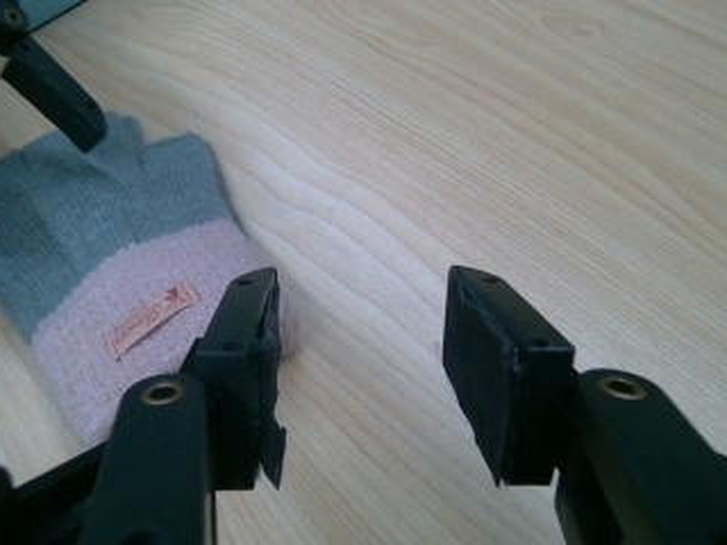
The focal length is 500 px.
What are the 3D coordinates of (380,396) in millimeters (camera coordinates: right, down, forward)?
(6, 45, 183)

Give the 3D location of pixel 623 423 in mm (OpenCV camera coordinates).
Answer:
(32, 19, 64)

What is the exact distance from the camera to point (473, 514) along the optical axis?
6.51 inches

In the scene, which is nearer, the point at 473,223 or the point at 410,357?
the point at 410,357

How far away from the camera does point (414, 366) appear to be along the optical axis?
189 mm

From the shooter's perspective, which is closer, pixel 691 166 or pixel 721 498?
pixel 721 498

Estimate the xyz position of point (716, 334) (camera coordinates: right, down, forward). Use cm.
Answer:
(13.4, 2.4, 20.0)

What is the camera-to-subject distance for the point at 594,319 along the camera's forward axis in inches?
7.90

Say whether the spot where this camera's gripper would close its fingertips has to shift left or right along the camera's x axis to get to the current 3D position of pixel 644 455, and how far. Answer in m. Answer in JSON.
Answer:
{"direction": "right", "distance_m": 0.033}

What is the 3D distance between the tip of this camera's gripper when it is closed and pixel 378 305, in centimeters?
8.7

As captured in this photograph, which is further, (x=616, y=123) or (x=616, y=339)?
(x=616, y=123)

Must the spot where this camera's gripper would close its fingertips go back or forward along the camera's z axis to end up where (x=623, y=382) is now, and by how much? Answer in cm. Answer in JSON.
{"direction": "back", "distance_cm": 4.0}

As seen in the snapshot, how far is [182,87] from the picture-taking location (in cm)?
25.5

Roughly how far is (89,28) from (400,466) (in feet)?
0.96

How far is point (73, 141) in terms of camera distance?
18.8 cm

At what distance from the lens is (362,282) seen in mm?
204

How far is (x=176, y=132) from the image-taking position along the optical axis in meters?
0.24

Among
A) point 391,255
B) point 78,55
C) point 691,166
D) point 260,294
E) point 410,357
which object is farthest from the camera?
point 78,55

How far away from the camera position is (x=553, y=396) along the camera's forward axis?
7.4 centimetres

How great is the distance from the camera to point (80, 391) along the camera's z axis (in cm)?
14.6

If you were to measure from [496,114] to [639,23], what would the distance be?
0.359 ft

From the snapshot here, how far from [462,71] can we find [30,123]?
0.23 meters

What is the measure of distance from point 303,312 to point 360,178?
7.2 cm

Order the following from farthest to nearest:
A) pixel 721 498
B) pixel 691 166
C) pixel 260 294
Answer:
pixel 691 166
pixel 260 294
pixel 721 498

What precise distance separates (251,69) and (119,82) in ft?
0.23

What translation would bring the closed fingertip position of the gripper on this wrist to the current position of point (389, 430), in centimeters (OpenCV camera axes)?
(1.0, 5.0, 6.4)

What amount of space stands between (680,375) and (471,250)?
0.09 m
